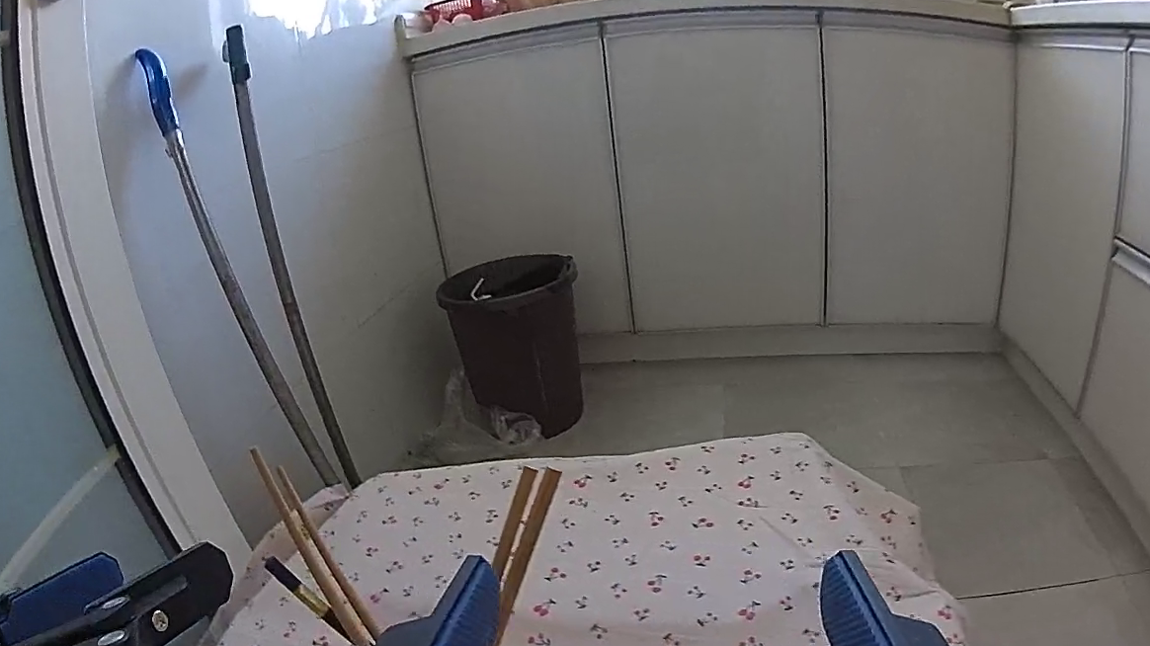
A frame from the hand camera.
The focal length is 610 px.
Question: Planning a pinch grasp on the dark bin: how wide is it, in cm?
Answer: 21.6 cm.

